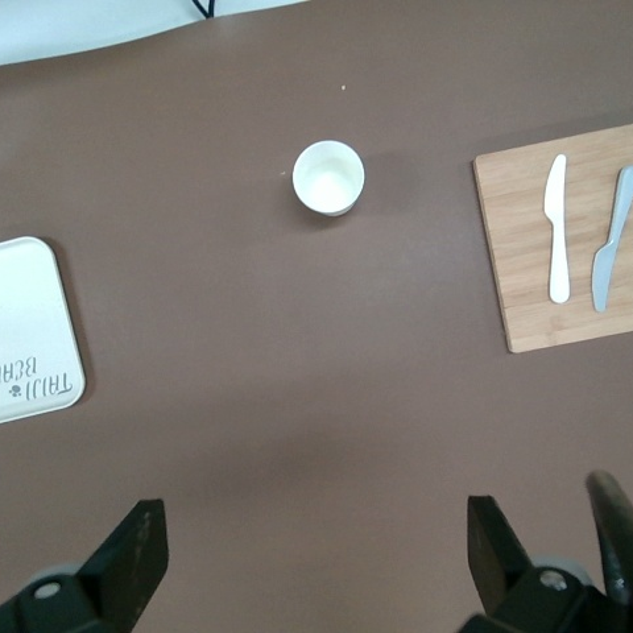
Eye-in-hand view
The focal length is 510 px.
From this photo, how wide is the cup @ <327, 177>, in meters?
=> Close to 0.076 m.
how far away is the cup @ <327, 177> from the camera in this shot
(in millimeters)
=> Approximately 564 mm.
